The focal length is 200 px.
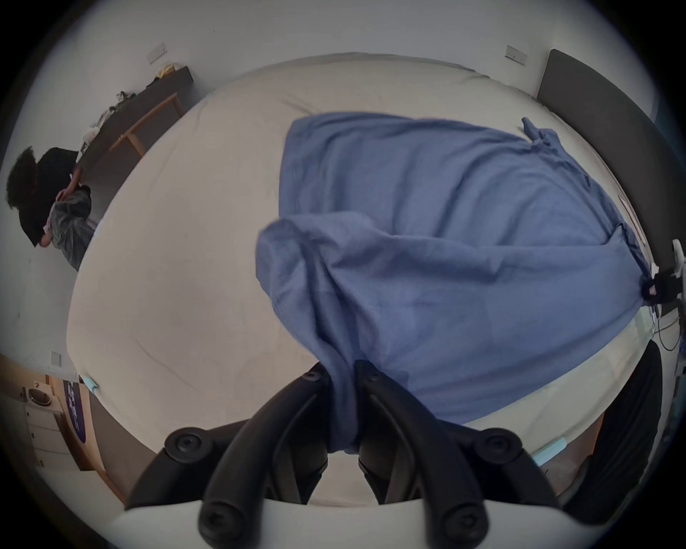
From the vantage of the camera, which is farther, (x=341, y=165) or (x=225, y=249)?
(x=341, y=165)

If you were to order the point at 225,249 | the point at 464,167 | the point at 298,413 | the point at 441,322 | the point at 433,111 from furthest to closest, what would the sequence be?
the point at 433,111, the point at 464,167, the point at 225,249, the point at 441,322, the point at 298,413

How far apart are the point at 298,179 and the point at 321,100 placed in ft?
0.836

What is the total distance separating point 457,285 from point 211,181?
1.032 feet

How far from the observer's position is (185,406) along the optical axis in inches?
4.93

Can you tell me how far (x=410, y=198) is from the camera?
0.189 meters

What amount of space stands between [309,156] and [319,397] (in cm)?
24.5

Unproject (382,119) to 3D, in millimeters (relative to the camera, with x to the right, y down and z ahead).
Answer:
(55, -219, 228)

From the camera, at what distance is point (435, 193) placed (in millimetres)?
187

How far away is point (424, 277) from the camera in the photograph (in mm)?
152

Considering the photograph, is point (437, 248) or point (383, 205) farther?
point (383, 205)

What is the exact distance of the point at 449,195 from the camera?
0.606 ft

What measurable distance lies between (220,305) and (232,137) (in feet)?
1.005

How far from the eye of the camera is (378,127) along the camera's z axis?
0.743ft

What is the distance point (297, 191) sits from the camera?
0.200 m

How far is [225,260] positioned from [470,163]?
0.991ft

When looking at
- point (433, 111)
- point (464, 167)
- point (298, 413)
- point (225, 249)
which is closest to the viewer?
point (298, 413)

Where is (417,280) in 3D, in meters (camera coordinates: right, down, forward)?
(0.058, 0.004, 0.152)

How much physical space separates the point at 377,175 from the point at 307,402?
21.5cm

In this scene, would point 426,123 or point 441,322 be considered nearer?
point 441,322

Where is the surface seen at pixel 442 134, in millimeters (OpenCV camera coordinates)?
(140, -199, 220)

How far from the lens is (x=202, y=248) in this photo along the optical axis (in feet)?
0.573

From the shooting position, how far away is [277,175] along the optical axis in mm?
207
